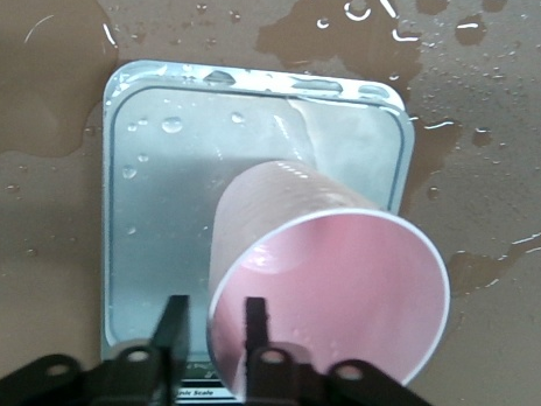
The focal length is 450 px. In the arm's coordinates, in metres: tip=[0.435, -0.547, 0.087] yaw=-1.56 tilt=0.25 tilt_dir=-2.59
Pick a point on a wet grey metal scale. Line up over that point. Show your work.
Wet grey metal scale: at (160, 188)
Where the gripper would land: (216, 340)
Gap right in the image: about -0.021 m
Gap up in the image: about 0.040 m
Image right, in the arm's axes = (cos(yaw), sin(yaw)) = (cos(-1.56), sin(-1.56)) = (0.011, -1.000)
Image up, in the arm's axes = (-sin(yaw), cos(yaw)) = (1.000, 0.011)
Move = gap right * image right + gap up * image up = -0.021 * (0.011, -1.000) + 0.040 * (1.000, 0.011) = (0.040, 0.021) m
Goal = tip + move = (0.435, -0.547) + (0.040, 0.021) = (0.475, -0.526) m
Length of the move = sqrt(0.040^2 + 0.021^2) = 0.045 m
Lined up before moving (within 0.02 m)? 0.045 >= 0.02, so no
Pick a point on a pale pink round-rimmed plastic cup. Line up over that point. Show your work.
Pale pink round-rimmed plastic cup: at (335, 281)
Where the gripper would land: (216, 340)
Gap right in the image: about 0.056 m
Gap up in the image: about -0.003 m
Image right, in the arm's axes = (cos(yaw), sin(yaw)) = (cos(-1.56), sin(-1.56)) = (0.011, -1.000)
Image up, in the arm's axes = (-sin(yaw), cos(yaw)) = (1.000, 0.011)
Move = gap right * image right + gap up * image up = 0.056 * (0.011, -1.000) + (-0.003) * (1.000, 0.011) = (-0.002, -0.056) m
Goal = tip + move = (0.435, -0.547) + (-0.002, -0.056) = (0.433, -0.603) m
Length of the move = sqrt((-0.002)^2 + (-0.056)^2) = 0.056 m
Lined up before moving (within 0.02 m)? 0.056 >= 0.02, so no
